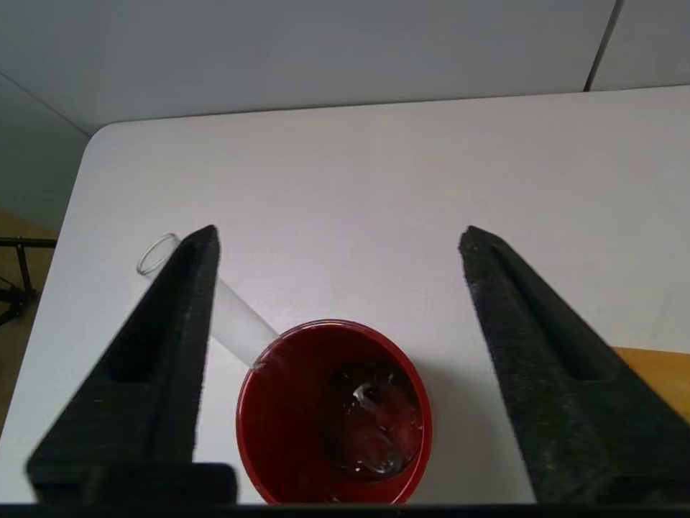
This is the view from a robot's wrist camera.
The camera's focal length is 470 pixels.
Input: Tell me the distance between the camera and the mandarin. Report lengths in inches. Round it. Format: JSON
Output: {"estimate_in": null}
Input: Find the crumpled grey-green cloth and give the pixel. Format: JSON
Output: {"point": null}
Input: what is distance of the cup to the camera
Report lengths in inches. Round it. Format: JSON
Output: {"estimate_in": 9}
